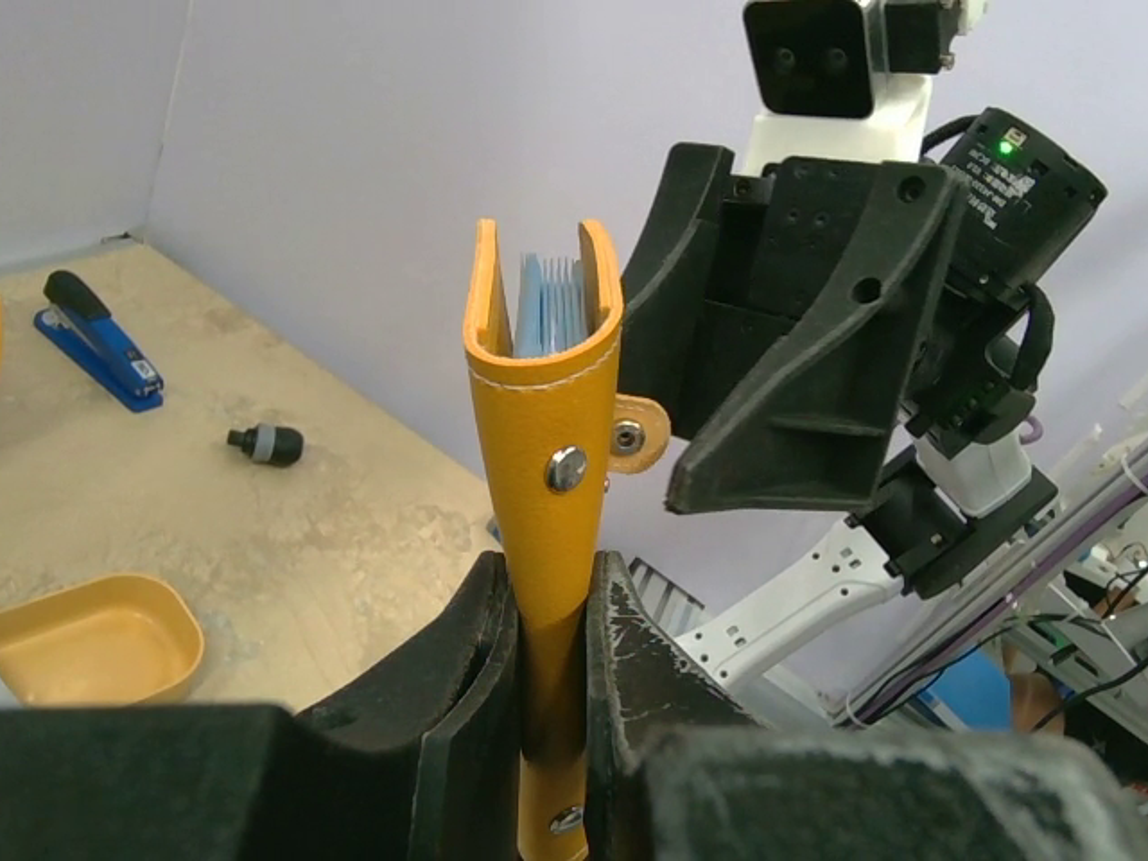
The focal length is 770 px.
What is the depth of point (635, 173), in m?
0.739
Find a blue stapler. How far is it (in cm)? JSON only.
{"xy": [74, 321], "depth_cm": 71.6}
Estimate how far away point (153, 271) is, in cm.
88.9
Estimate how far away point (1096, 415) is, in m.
0.735
